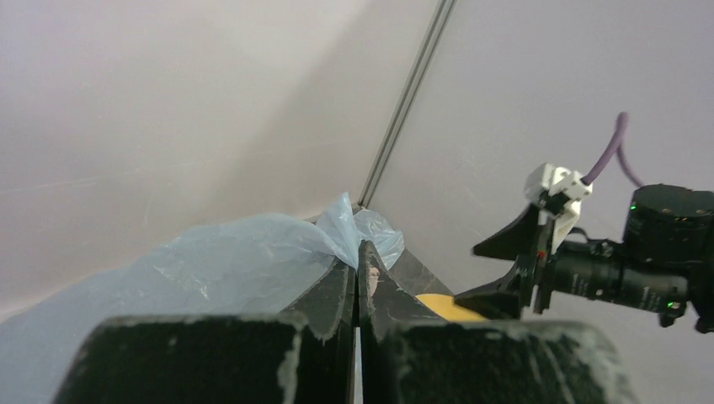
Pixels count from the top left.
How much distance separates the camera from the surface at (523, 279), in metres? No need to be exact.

0.34 m.

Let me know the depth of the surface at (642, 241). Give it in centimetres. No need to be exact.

Roughly 32 cm.

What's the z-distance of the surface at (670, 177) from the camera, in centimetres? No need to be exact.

Close to 63 cm.

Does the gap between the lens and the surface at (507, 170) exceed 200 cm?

No.

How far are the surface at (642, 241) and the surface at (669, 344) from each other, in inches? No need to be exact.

Straight line: 22 in.

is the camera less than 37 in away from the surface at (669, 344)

Yes.

